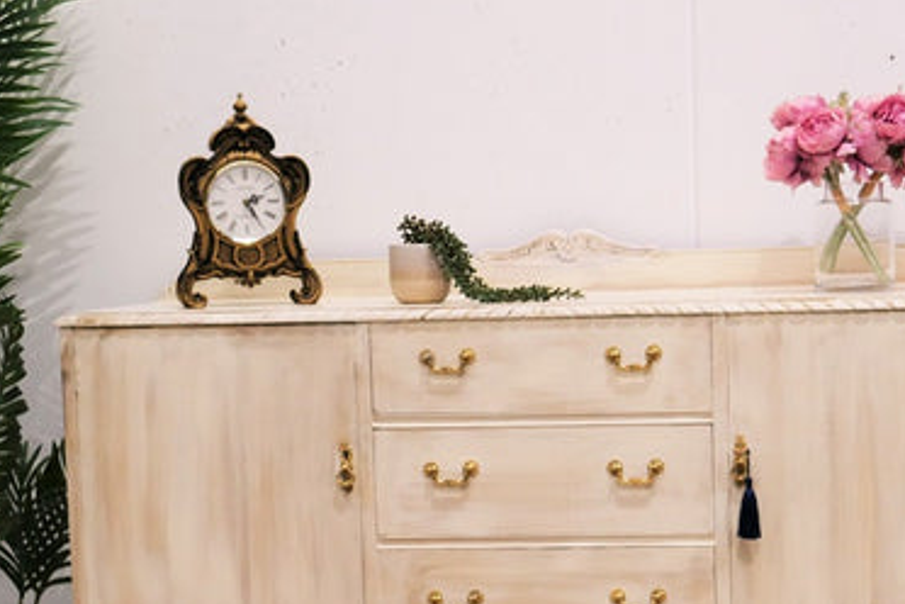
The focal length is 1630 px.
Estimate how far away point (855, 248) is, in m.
2.877
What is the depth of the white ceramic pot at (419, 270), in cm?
281.2
